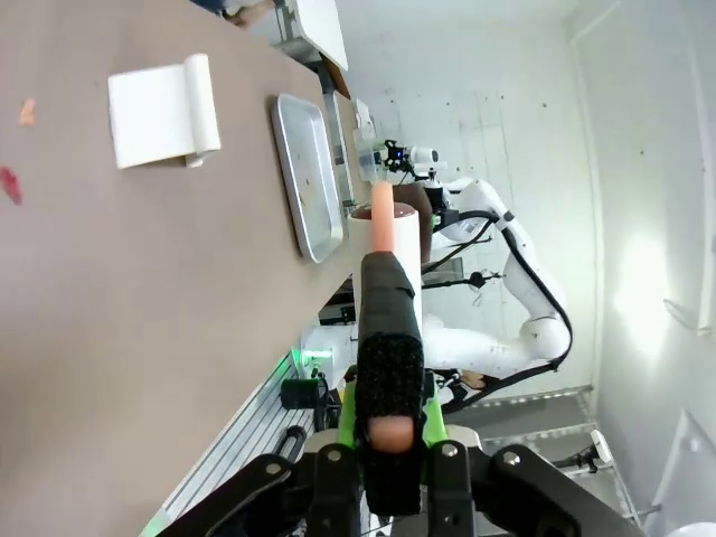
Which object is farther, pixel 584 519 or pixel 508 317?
pixel 508 317

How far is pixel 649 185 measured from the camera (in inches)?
91.43

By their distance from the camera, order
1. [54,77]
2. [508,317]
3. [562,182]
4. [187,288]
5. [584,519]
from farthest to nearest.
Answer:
1. [508,317]
2. [562,182]
3. [187,288]
4. [54,77]
5. [584,519]

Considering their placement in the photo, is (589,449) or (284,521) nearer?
(284,521)

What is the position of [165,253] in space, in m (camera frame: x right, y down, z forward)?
(-0.217, -0.024, 0.421)

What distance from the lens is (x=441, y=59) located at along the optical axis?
11.292ft

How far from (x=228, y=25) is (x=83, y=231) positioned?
1.613 feet

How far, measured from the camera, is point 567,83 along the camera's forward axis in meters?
3.178

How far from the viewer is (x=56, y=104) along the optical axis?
0.884 feet

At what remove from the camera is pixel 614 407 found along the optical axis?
3.284m

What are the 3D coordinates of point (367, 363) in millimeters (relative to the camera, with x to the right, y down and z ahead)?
(2, 24, 109)

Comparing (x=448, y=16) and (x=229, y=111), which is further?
(x=448, y=16)

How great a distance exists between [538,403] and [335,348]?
3929 mm

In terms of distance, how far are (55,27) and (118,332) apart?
306mm

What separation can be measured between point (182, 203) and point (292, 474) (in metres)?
0.442

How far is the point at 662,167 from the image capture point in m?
2.090

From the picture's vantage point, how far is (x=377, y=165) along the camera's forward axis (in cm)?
239.8

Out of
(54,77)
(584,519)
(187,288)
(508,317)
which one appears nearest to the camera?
(584,519)

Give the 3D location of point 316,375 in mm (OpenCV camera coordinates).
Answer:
(-113, 270, 1064)

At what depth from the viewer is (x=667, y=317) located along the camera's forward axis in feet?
7.411

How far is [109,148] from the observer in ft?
1.116

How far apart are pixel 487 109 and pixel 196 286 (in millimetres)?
3668

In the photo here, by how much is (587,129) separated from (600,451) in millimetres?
3584
